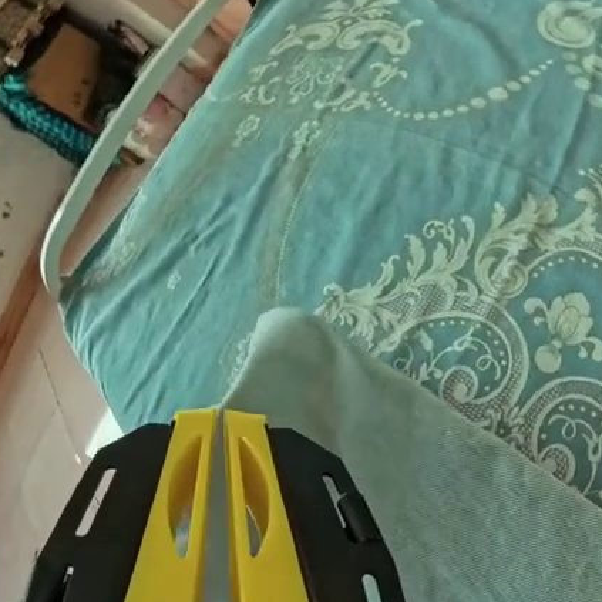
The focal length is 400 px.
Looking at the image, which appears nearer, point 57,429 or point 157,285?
point 157,285

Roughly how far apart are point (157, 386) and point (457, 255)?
398mm

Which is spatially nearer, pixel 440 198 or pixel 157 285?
pixel 440 198

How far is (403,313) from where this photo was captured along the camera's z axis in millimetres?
376

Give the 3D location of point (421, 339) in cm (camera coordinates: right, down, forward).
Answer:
(10.8, 3.0, 35.6)

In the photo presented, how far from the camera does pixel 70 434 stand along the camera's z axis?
1.806 m

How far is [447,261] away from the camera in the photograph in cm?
37.3

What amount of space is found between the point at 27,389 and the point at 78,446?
1046 millimetres

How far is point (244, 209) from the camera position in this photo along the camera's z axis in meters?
0.559

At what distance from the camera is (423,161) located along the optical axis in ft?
1.422

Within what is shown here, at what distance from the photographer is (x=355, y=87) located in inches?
21.24

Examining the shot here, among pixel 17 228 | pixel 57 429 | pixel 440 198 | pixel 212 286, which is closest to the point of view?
pixel 440 198

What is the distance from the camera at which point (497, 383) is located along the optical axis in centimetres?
30.7

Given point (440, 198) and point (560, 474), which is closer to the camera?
point (560, 474)

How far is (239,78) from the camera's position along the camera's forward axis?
0.723 metres

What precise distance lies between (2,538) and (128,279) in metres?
2.877

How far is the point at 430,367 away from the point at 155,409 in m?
0.350

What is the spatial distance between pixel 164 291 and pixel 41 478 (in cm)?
211.5

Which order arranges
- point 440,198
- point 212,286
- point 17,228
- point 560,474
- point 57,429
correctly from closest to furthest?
1. point 560,474
2. point 440,198
3. point 212,286
4. point 57,429
5. point 17,228

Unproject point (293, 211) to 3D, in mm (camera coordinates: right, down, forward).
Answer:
(-7, -111, 506)

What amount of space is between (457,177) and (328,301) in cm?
18.8

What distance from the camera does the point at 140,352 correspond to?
1.833 ft

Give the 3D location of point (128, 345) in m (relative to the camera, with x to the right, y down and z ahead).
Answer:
(-0.266, 0.060, 0.581)
